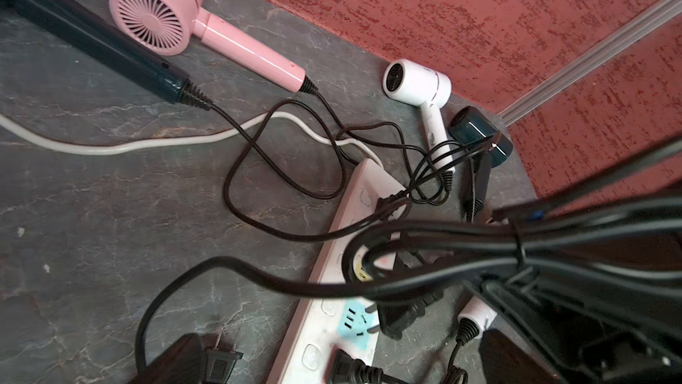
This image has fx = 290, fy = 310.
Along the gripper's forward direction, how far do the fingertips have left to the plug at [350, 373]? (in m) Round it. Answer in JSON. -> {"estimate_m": 0.07}
